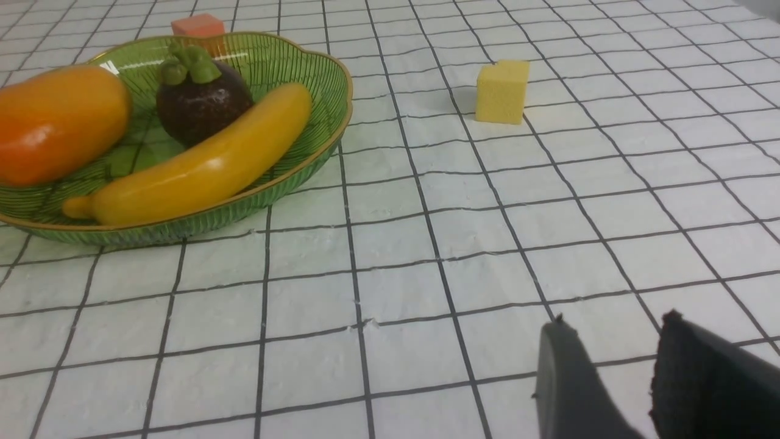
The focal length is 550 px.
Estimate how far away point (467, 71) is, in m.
0.481
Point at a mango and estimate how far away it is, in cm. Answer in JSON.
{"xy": [58, 122], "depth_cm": 34.2}
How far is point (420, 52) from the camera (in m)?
0.515
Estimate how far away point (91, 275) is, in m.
0.308
